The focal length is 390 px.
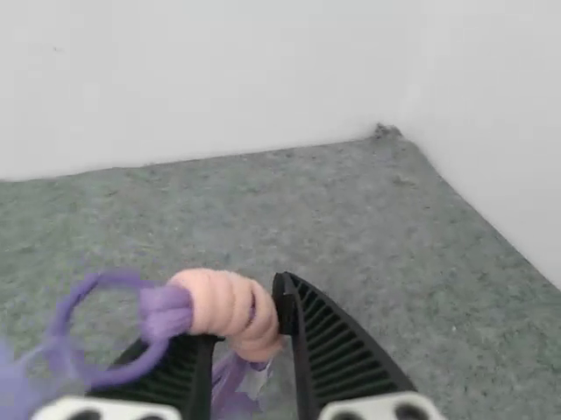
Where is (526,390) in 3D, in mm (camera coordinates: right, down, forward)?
(174, 132, 288)

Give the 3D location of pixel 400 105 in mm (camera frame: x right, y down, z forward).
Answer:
(155, -145, 546)

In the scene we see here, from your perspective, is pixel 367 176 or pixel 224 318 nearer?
pixel 224 318

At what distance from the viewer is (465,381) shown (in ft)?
0.94

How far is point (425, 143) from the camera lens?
51.0 cm

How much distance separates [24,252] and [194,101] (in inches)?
8.91

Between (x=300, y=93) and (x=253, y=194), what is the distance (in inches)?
7.25

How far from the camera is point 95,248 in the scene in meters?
0.32

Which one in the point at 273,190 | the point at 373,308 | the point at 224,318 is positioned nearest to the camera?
the point at 224,318

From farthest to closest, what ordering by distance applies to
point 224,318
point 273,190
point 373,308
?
1. point 273,190
2. point 373,308
3. point 224,318

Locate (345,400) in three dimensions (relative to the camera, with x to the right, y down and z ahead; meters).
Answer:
(0.011, 0.037, 0.078)

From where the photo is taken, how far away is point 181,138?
45.7 cm

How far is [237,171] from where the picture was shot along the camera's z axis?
40.3cm

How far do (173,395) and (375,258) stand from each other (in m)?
0.29

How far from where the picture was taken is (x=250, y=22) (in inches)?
16.21

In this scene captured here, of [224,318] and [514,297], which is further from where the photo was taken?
[514,297]

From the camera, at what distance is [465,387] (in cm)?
28.5

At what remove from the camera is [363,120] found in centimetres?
54.2

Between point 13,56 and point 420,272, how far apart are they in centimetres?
39.3

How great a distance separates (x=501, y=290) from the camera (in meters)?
0.34

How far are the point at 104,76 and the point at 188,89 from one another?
0.08 metres

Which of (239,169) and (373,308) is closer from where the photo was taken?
(373,308)

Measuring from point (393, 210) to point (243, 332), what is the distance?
1.013 feet
